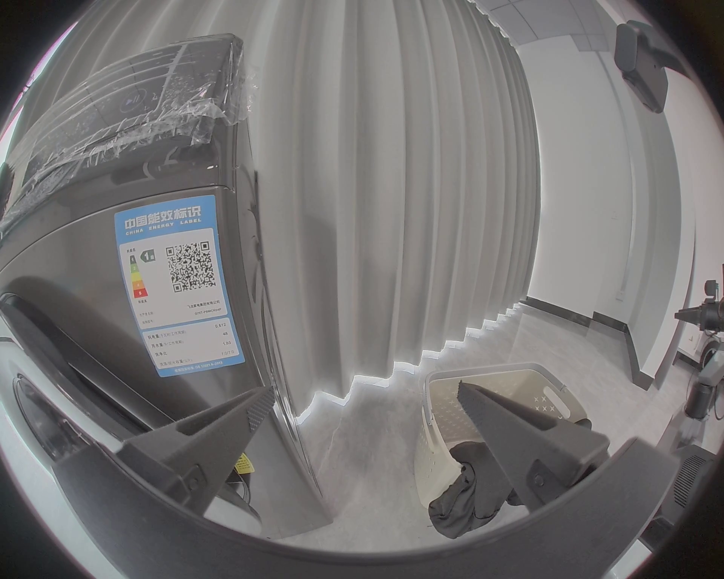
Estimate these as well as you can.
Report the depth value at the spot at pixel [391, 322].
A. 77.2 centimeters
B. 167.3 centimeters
A

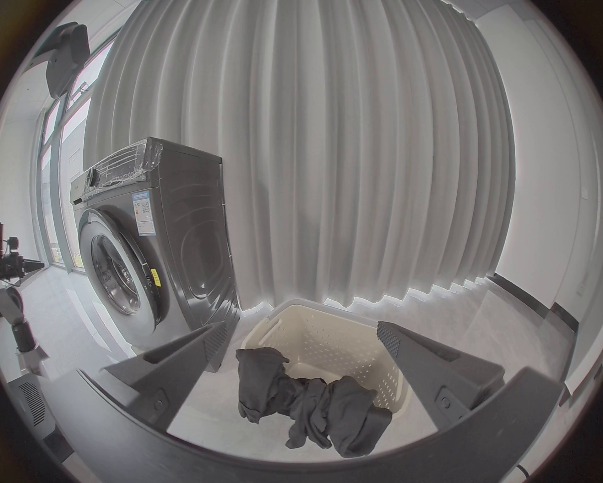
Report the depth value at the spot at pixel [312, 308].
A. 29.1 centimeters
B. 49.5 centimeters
B

